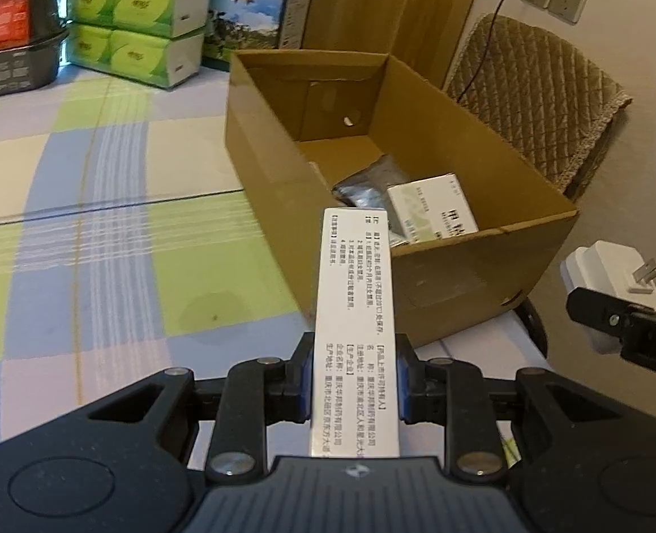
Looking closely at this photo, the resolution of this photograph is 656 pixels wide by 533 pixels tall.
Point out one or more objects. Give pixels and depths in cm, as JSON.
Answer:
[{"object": "checked cloth", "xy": [54, 248], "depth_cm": 34.9}, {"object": "white packet", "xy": [431, 211], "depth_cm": 36.7}, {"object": "adapter", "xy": [614, 282], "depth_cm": 18.8}, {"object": "long white medicine box", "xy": [355, 316], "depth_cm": 13.8}, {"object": "open cardboard box", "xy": [479, 276], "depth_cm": 29.9}, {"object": "dark pouch", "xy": [368, 183], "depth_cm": 42.6}]

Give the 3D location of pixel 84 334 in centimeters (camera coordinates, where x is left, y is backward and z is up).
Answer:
(19.7, -29.8, -5.7)

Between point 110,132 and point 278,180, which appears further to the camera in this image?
point 110,132

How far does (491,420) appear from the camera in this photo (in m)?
0.074

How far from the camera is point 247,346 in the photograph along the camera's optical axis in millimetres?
326

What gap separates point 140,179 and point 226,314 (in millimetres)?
211

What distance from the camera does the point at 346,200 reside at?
42.8 centimetres

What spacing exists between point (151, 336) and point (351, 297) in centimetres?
23.0

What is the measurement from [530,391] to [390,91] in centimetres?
50.7

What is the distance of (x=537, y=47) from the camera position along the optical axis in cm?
70.6

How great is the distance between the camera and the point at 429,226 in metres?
0.363

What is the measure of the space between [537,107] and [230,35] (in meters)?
0.602

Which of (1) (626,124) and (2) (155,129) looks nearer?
(2) (155,129)

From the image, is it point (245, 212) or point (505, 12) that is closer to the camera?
point (245, 212)

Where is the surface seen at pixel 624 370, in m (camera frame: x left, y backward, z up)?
(-0.623, -0.723, -0.233)

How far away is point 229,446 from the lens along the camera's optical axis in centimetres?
6.9

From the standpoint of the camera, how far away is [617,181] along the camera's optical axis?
67.3 cm

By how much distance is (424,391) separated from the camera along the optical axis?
103 mm
